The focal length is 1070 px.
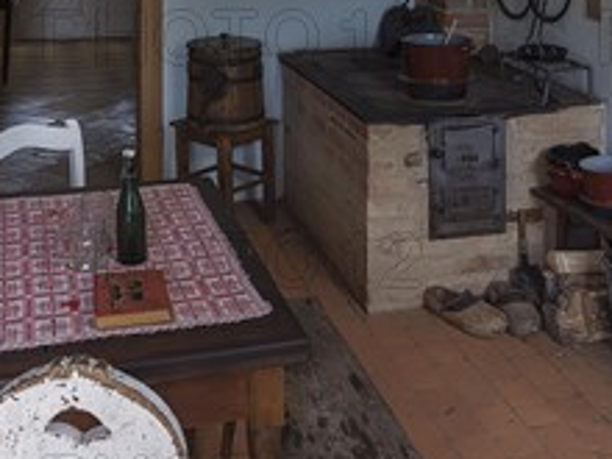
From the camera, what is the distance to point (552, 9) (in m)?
4.44

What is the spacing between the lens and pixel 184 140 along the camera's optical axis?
499 centimetres

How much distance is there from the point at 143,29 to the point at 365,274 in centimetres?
183

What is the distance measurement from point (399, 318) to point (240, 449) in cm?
111

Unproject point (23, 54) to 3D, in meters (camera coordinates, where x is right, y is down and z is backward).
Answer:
(-2.82, -1.75, -10.57)

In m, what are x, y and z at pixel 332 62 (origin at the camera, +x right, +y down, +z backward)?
(0.12, -0.77, -4.89)

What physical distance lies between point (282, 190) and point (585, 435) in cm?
251

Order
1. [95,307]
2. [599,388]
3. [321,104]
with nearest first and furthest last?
[95,307], [599,388], [321,104]

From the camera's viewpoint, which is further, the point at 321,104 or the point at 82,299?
the point at 321,104

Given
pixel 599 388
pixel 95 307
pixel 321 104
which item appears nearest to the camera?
pixel 95 307

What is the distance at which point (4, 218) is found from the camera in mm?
2627

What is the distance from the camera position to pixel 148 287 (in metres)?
2.10

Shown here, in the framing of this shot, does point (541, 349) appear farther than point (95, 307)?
Yes

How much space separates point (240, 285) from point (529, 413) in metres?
1.42

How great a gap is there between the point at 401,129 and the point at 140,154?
5.86ft

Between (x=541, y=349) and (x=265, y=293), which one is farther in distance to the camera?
(x=541, y=349)

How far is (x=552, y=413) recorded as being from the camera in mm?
3262

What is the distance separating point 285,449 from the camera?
2.12 metres

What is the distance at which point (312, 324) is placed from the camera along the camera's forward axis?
2.64 meters

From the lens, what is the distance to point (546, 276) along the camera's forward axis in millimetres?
3923

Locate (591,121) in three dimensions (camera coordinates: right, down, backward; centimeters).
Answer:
(109, -42, -404)

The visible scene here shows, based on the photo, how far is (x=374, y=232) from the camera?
3.92 meters

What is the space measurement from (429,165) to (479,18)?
4.71 feet
